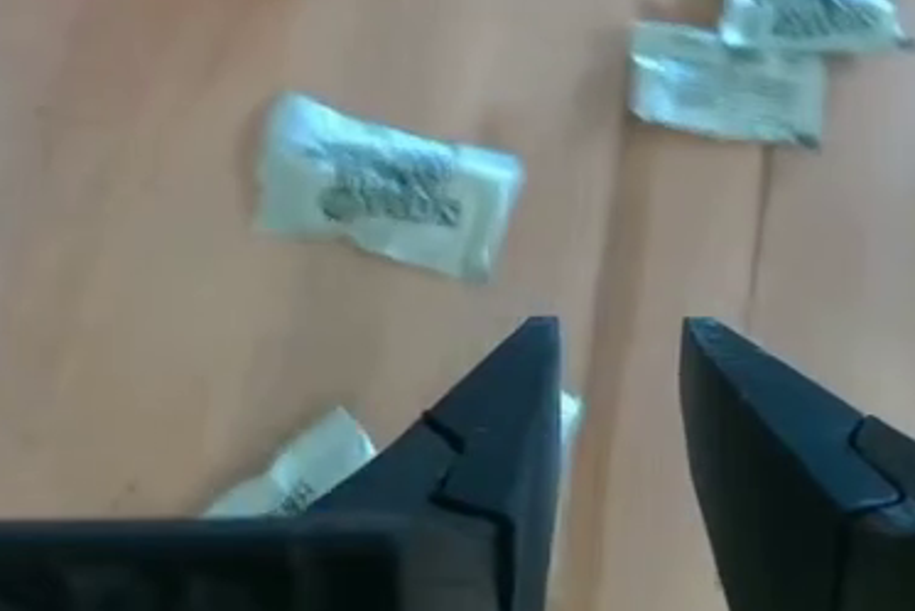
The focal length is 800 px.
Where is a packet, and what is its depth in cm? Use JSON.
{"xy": [386, 187], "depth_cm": 19.3}
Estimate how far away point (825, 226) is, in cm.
23.1
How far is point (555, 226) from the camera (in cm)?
20.7
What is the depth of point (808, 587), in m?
0.07
